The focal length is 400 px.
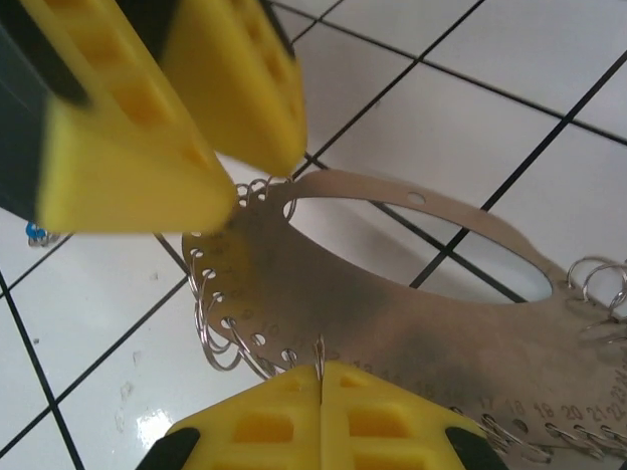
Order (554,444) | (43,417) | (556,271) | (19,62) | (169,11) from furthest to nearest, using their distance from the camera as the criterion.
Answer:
1. (43,417)
2. (556,271)
3. (554,444)
4. (169,11)
5. (19,62)

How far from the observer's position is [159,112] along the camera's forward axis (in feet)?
0.27

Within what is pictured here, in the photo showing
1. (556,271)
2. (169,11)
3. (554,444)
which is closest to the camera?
(169,11)

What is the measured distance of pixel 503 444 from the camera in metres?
0.14

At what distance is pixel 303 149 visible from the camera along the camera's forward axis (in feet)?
0.40

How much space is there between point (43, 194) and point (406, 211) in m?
0.17

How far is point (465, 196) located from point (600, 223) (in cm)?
6.0

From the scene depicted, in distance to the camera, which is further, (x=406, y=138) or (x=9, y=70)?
(x=406, y=138)

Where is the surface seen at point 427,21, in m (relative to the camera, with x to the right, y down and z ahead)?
(0.080, -0.150, 0.279)

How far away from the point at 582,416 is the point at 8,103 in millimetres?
185

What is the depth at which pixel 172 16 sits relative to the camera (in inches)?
4.55

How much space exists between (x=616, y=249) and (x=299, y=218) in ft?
0.50

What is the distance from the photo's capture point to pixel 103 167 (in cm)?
7.3

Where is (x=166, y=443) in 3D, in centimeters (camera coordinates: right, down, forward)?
(-2.3, 3.2, 6.0)

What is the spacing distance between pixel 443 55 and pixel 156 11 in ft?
0.66

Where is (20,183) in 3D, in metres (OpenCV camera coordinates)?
(-0.058, -0.010, 0.078)

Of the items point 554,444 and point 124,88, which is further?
point 554,444

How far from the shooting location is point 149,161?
7.5 centimetres

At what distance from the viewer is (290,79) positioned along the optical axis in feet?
0.41

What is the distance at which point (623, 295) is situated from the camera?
0.16 metres

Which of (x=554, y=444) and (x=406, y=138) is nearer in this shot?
(x=554, y=444)

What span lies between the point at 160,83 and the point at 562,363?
16.3 centimetres

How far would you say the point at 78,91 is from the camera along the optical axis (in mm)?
68
